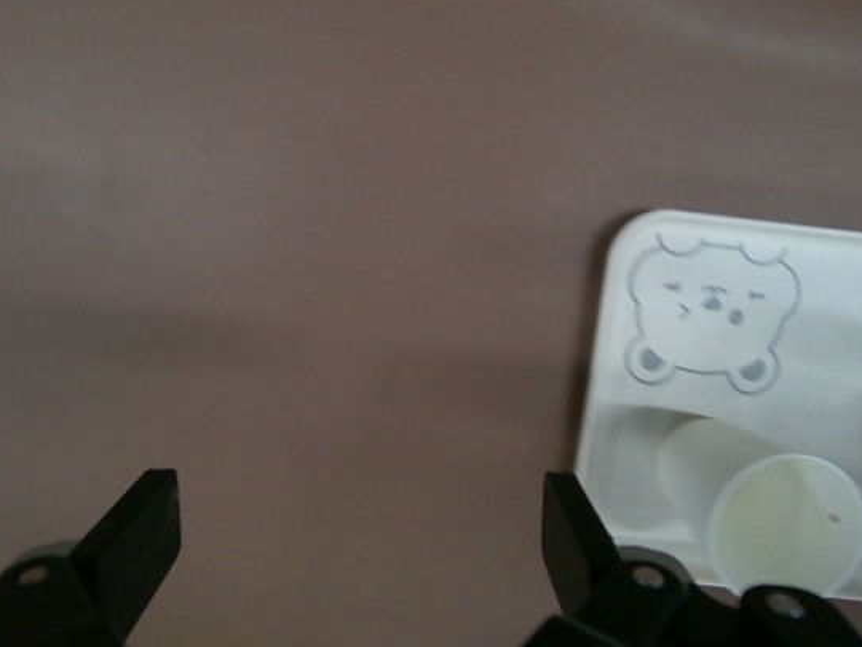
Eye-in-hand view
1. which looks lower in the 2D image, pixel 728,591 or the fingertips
In the 2D image, pixel 728,591 appears lower than the fingertips.
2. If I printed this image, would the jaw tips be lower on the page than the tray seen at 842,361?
Yes.
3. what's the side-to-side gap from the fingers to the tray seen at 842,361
Looks like 0.276 m to the right.
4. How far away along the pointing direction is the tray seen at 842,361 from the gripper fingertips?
Roughly 0.205 m.
